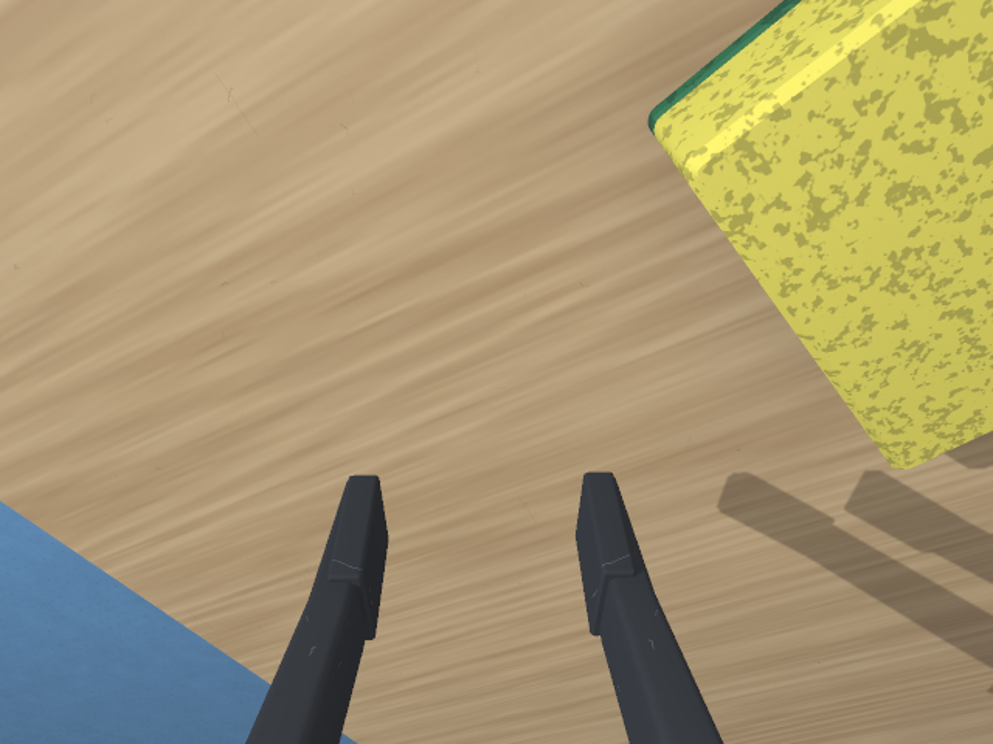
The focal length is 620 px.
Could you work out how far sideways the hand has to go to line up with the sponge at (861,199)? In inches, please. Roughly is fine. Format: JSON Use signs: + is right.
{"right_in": 3}

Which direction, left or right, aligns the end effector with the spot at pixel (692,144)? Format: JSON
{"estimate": "right"}

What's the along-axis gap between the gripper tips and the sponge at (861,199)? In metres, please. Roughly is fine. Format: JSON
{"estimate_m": 0.03}

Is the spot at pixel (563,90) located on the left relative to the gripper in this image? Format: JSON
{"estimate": false}

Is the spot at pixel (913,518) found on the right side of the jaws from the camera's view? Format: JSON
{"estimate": true}

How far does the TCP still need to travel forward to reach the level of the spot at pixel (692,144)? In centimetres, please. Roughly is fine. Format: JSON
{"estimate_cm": 4}

